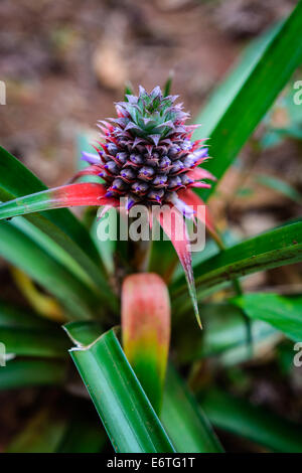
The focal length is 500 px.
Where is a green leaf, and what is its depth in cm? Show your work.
Pixel: (119, 397)
Opposite edges: (73, 325), (150, 452)
Size in the image = sqrt((150 - 73)^2 + (452 - 325)^2) = 149 px
Real size ≈ 10.0 cm
Distance = focal length * real size / size in the image = 500 * 10.0 / 149 = 33.6 cm
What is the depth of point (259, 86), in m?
0.416
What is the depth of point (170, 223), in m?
0.348
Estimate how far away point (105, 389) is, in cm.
34.3
